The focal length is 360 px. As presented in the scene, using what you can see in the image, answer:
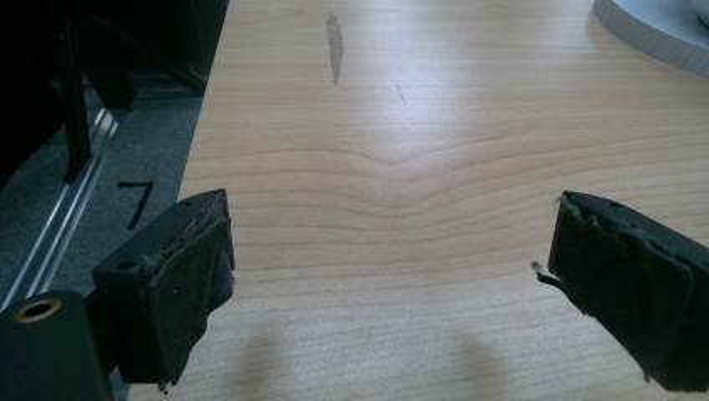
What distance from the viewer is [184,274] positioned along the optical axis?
0.07m

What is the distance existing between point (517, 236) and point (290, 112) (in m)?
0.12

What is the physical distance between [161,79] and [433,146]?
1431 millimetres

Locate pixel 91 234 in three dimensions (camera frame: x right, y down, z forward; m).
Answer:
(-0.688, 0.089, 0.940)

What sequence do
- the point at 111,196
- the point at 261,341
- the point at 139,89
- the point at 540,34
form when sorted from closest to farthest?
the point at 261,341, the point at 540,34, the point at 111,196, the point at 139,89

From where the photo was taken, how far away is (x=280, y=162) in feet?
0.53

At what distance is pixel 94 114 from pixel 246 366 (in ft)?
4.71

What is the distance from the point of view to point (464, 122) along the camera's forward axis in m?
0.18

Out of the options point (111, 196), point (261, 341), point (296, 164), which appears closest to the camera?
point (261, 341)

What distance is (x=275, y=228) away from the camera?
13.9 cm

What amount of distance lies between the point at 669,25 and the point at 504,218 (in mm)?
203

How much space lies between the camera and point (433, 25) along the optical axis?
253 millimetres

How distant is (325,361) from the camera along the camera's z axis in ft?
0.36

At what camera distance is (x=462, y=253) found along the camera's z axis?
13.4 cm

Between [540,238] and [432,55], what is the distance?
138 millimetres

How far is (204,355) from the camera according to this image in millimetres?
108

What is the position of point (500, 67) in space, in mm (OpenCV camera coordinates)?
(89, -81, 220)

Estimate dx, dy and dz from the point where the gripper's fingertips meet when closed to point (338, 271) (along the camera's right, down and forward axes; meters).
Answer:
(-0.015, 0.017, 0.015)

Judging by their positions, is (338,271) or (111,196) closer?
(338,271)

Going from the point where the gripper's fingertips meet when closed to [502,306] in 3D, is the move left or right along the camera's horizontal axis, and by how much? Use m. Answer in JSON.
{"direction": "right", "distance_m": 0.040}

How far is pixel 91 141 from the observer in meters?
1.16

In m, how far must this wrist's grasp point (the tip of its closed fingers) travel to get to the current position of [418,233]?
0.03

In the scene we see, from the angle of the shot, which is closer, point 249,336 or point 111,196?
point 249,336

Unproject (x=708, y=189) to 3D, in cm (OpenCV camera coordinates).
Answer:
(15.5, -0.5, 15.9)

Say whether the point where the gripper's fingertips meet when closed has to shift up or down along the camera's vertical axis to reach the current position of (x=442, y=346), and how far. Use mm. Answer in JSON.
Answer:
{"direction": "down", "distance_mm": 38}

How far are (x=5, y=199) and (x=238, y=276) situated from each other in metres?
1.27

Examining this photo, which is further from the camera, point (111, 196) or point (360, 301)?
point (111, 196)
